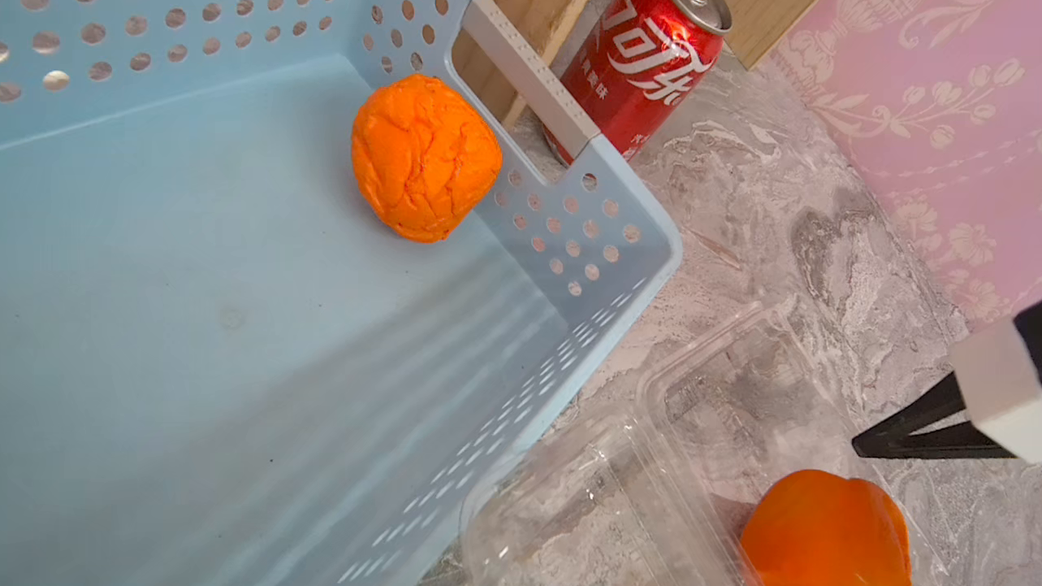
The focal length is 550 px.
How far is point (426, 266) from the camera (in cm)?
27.6
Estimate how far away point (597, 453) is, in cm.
28.2
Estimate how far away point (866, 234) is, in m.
0.568
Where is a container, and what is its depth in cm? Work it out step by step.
Location: (653, 45)
Opposite edges: (605, 12), (691, 88)
Span in the image = √((691 − 605)² + (88 − 12)²) = 115 px
Real span ≈ 6.0 cm
Depth = focal length × real span ÷ span in the image = 550 × 6.0 ÷ 115 = 28.7 cm
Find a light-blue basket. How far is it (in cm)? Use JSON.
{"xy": [149, 411], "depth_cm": 19.2}
